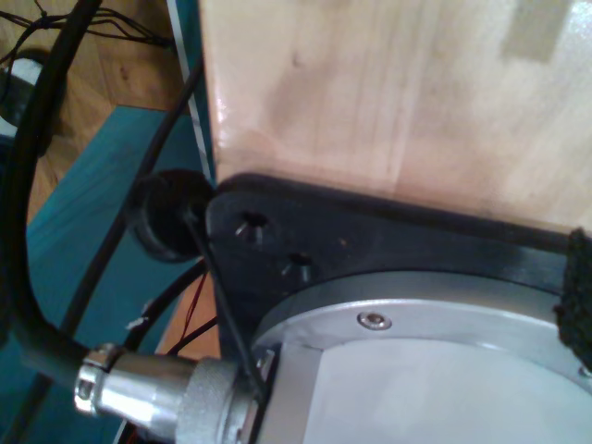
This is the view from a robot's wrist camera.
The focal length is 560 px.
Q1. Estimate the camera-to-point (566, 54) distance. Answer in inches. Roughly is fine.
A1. 4 inches.

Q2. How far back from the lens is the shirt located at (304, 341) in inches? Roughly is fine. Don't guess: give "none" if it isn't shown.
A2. none

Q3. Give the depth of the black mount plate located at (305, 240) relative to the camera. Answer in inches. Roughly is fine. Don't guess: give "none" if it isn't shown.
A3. About 5 inches.

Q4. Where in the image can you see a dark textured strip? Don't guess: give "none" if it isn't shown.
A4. (578, 296)

